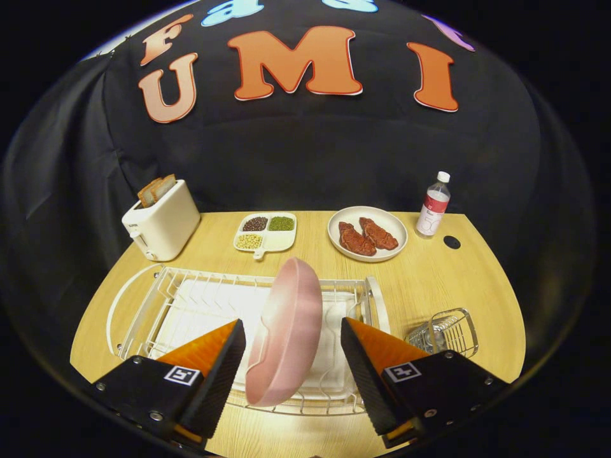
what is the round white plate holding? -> two pieces of reddish-brown cooked-looking meat are on the plate.
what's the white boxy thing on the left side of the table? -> a toaster
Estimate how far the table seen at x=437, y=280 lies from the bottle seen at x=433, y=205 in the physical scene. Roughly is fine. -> 0.20 meters
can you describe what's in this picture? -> a gripper holds a pink dish over a white wire rack on a light wooden table, with a toaster, a divided tray, a plate of meat, a bottle and a small wire basket around it, and big letters on a black curtain behind.
